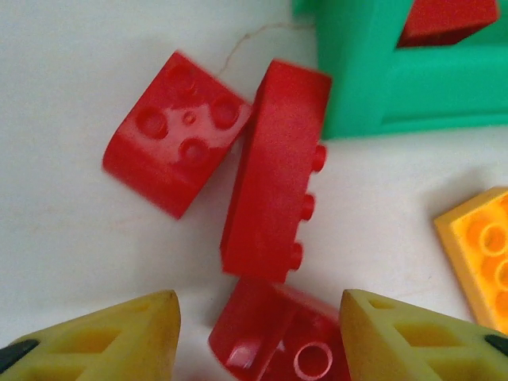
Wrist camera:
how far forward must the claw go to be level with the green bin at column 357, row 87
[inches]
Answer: 0.6 in
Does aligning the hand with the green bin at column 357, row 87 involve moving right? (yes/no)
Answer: yes
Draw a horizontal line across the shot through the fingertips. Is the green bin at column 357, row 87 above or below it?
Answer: above
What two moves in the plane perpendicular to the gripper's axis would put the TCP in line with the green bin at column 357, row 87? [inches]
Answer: 1.0 in to the right, then 2.4 in up
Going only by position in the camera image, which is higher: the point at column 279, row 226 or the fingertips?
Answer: the point at column 279, row 226
